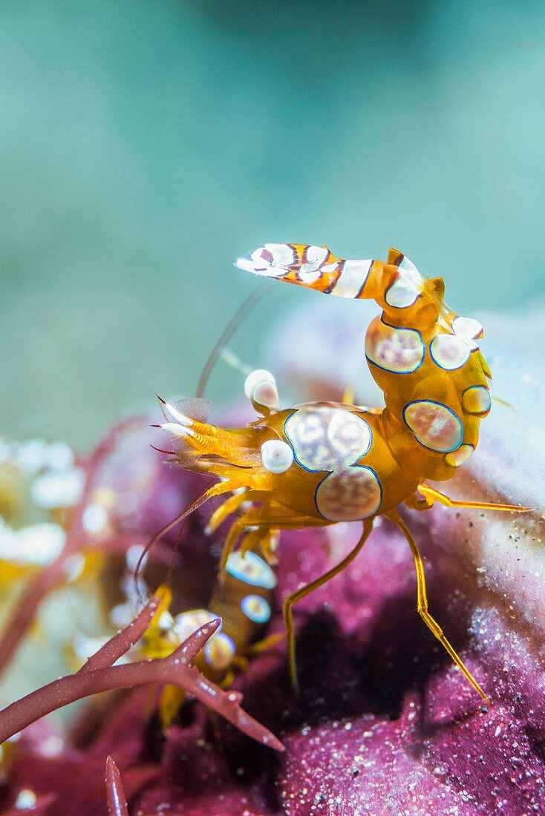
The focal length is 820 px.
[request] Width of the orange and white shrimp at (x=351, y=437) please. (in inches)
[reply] I'd put it at 0.3 in.
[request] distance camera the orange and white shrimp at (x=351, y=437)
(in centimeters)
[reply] Roughly 2.1 cm from the viewpoint.
